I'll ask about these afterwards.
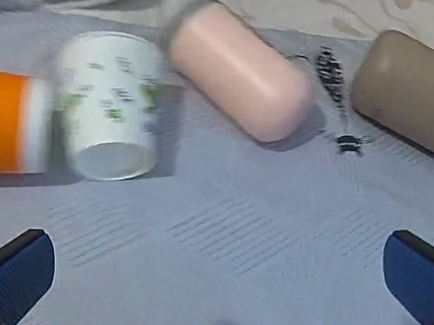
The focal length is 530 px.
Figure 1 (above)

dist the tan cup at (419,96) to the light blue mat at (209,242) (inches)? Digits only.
7.9
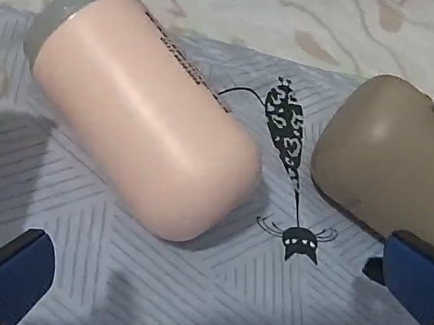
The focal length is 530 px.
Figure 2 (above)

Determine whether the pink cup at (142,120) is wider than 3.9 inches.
no
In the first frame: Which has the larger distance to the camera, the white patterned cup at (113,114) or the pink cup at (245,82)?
pink cup
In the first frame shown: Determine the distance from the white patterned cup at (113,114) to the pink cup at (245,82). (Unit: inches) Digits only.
4.0
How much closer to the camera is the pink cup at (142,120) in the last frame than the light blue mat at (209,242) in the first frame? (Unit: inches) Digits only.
4.9
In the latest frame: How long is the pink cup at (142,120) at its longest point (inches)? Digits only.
4.8
